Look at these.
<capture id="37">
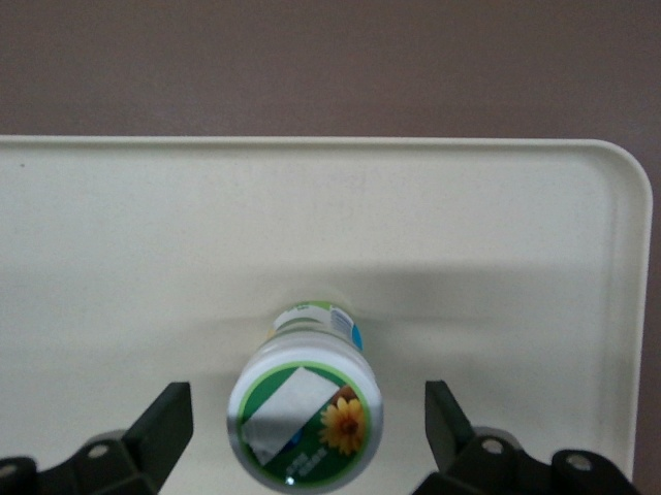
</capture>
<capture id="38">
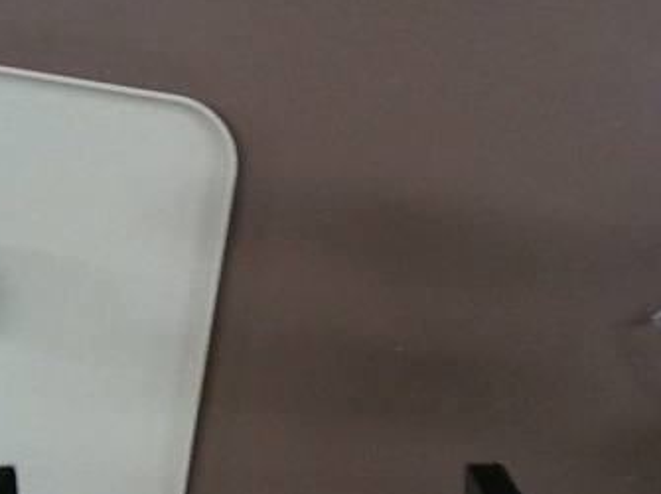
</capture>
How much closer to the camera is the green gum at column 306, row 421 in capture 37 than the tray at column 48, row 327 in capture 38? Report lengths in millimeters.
280
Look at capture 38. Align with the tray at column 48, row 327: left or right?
left
